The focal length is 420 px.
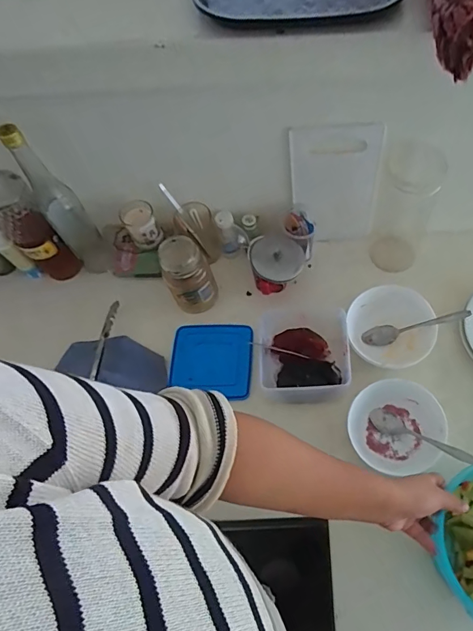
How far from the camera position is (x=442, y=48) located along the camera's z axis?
0.451 meters

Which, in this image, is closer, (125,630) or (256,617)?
(125,630)

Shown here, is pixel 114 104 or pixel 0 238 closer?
pixel 114 104

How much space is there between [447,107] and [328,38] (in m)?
0.195

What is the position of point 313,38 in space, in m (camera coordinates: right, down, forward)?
(0.095, -0.312, 0.526)

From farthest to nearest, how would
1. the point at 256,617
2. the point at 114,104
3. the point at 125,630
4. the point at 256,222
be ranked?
the point at 256,222 > the point at 114,104 > the point at 256,617 > the point at 125,630

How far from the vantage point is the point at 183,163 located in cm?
71.2

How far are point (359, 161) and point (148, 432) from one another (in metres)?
0.545

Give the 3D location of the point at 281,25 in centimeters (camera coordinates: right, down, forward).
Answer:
(5.8, -31.9, 52.3)

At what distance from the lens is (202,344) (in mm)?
752

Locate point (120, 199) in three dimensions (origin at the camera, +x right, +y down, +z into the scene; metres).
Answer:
(-0.181, -0.182, 0.771)

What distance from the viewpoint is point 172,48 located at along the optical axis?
55.0 cm

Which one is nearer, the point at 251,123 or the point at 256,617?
the point at 256,617

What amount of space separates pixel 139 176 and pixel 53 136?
0.393ft

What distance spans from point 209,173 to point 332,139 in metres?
0.200

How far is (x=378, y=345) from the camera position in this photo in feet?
2.249

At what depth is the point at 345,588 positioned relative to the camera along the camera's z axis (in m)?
0.521

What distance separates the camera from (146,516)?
0.795 feet

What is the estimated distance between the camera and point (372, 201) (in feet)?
2.372

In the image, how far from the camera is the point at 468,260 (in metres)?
0.730

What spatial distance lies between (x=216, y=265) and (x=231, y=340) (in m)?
0.174

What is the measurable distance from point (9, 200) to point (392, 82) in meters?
0.579

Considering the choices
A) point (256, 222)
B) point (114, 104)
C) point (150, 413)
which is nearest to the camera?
point (150, 413)
